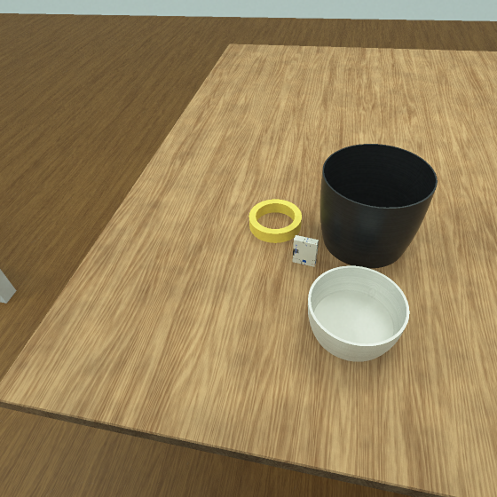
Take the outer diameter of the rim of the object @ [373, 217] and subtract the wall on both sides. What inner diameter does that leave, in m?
0.174m
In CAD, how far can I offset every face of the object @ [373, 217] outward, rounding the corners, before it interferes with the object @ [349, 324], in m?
0.042m
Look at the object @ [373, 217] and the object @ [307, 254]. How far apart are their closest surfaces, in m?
0.025m
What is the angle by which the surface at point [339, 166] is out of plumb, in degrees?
1 deg
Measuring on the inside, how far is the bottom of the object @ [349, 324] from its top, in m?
0.051m
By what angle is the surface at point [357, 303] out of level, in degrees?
0 deg
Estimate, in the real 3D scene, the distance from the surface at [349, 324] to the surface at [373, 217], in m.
0.166m
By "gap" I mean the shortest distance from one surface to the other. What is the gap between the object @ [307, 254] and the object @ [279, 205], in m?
0.044m
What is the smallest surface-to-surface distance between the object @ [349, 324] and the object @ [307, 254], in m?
0.059m
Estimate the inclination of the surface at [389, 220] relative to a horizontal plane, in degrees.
89 deg
